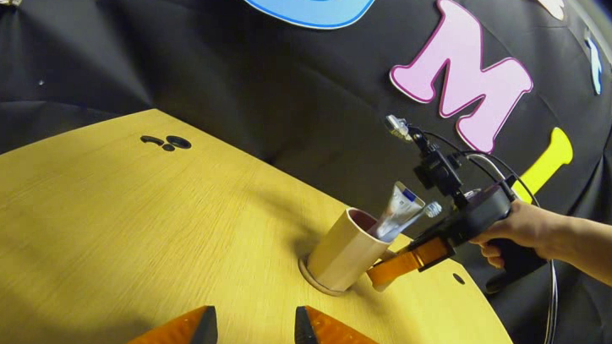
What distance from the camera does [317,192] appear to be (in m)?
0.65

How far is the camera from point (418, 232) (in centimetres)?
73.6

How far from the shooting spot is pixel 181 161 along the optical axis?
1.401 ft

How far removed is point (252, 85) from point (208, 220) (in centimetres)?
34.5

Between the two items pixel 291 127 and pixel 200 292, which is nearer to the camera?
pixel 200 292

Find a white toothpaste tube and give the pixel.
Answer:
[402,209]

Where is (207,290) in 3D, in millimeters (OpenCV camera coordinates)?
(-92, 130, 225)

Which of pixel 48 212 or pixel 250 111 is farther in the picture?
pixel 250 111

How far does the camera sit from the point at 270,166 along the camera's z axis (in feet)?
2.08

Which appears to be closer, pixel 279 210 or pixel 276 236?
pixel 276 236

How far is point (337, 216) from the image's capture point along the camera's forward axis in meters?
0.58

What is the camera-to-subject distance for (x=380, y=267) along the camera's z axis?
318 mm

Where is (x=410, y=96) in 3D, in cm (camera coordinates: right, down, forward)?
(22.5, -18.2, 52.8)

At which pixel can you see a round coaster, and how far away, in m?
[309,277], 0.325 m

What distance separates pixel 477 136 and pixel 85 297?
768 mm

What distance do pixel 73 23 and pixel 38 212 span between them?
49.9cm

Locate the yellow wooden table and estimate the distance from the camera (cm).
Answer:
(86, 236), 18.9 cm

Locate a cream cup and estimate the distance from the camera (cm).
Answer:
(342, 251), 31.3 cm

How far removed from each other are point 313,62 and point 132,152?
1.261 ft

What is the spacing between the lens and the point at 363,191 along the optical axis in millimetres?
666

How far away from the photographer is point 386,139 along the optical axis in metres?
0.59
